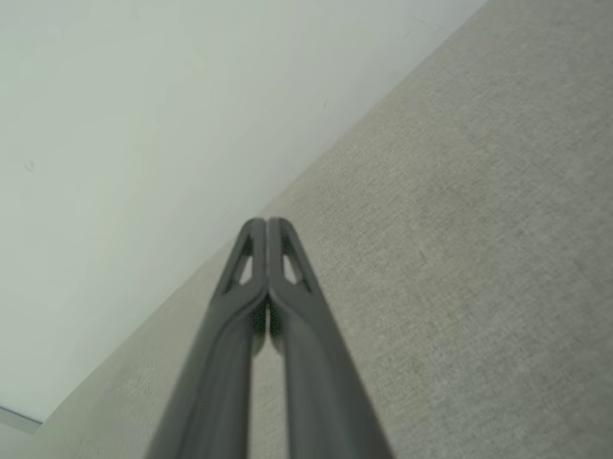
Does the point at (513, 110) lie farther from the camera than the point at (415, 449)? (yes/no)
Yes.
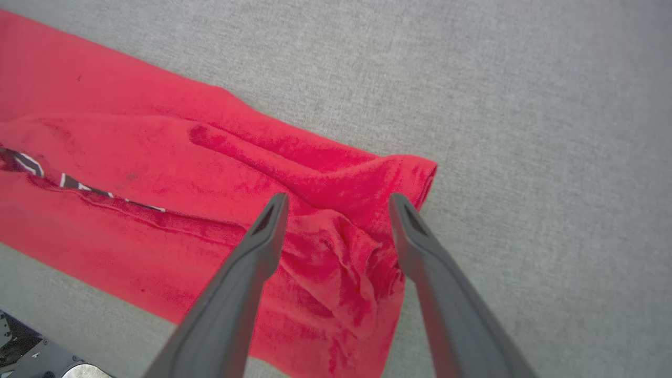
Does the point at (93, 58) lie farther from the camera than the point at (536, 233)? (yes/no)
Yes.
